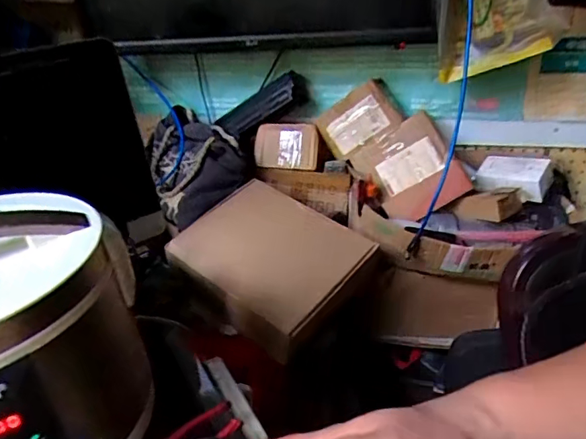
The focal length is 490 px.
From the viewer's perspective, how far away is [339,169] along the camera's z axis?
1.064 metres

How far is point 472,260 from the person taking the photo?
3.027 ft

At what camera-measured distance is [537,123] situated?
102.6cm

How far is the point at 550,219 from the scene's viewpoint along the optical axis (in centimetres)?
99.1

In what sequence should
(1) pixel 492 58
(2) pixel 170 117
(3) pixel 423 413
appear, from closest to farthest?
(3) pixel 423 413, (1) pixel 492 58, (2) pixel 170 117

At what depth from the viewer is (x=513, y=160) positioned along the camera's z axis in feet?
3.361

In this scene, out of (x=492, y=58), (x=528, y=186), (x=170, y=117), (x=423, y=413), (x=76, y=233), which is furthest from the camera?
(x=170, y=117)

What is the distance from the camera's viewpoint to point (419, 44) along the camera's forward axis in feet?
3.234

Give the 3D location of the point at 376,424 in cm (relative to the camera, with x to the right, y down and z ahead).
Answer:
(5.1, 12.4, 29.3)

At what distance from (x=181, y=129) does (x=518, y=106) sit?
2.481 feet

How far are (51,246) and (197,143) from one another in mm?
715

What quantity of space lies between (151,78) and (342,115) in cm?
50.2

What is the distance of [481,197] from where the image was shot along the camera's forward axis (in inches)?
38.74

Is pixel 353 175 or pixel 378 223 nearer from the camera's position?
pixel 378 223

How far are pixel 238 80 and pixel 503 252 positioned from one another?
27.24 inches

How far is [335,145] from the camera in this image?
110.6cm

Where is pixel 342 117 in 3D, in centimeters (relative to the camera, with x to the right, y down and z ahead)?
(11.0, -22.6, 107.7)

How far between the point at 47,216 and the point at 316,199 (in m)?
0.695

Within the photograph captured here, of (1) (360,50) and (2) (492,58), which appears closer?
(2) (492,58)

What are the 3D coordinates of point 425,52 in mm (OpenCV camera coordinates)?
(273, -347, 1004)

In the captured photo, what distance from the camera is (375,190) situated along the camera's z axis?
1050 millimetres

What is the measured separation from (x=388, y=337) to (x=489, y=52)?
63.9 cm
